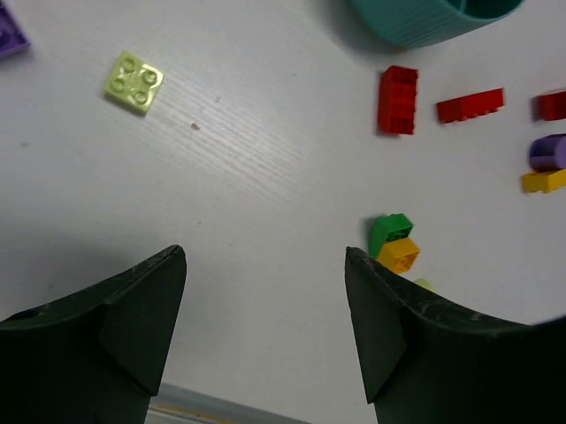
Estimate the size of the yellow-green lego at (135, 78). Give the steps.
True span ≈ 3.4 cm
Endpoints: (123, 105), (144, 62)
Span in the image = √((144 - 123)² + (105 - 62)²) = 48 px
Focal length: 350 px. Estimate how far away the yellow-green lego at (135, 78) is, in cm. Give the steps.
Distance = focal length × true span / span in the image = 350 × 3.4 / 48 = 24.8 cm
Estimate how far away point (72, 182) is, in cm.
25.6
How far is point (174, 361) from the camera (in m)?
0.30
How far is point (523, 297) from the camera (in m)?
0.47
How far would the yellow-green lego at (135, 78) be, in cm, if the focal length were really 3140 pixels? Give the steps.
Distance = focal length × true span / span in the image = 3140 × 3.4 / 48 = 222.4 cm
